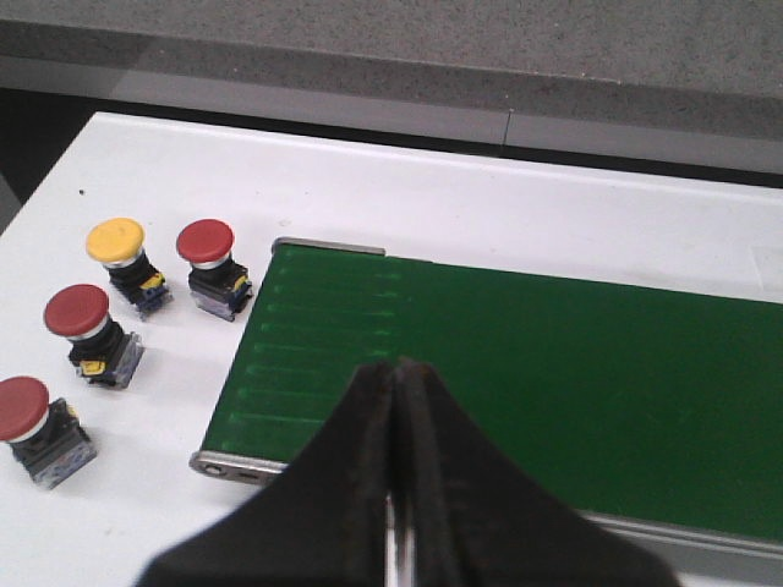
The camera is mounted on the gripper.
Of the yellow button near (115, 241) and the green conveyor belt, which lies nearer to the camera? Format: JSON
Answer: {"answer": "green conveyor belt"}
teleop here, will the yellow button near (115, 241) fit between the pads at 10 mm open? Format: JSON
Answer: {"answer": false}
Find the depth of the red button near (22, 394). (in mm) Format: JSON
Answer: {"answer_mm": 338}
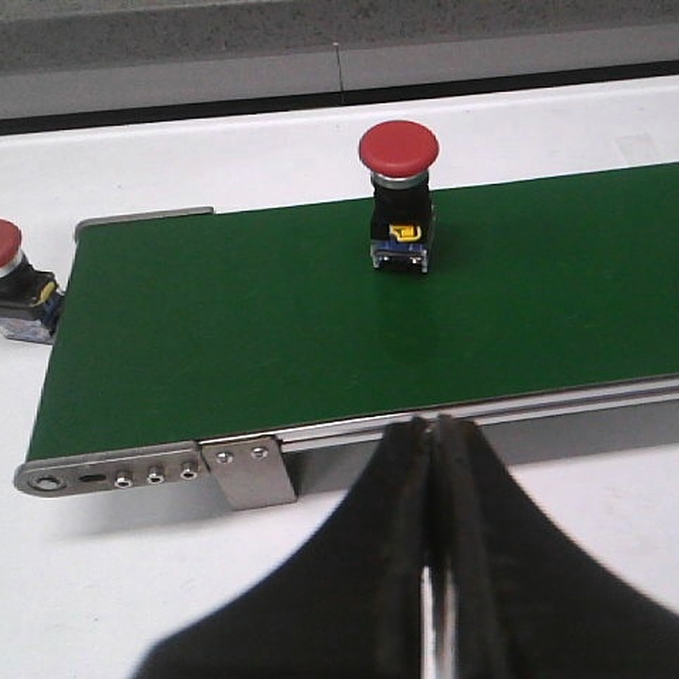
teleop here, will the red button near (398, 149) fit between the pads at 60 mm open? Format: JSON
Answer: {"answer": true}
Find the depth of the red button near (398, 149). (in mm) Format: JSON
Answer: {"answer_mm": 322}
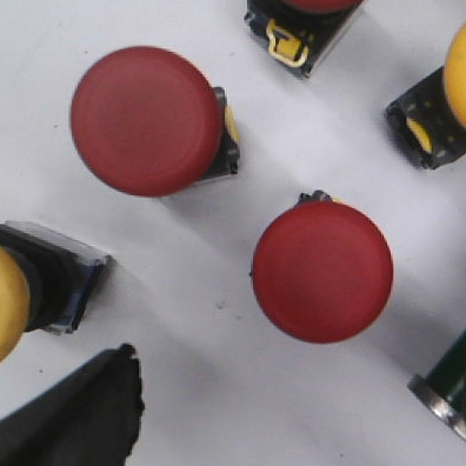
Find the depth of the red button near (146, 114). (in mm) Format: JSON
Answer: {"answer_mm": 149}
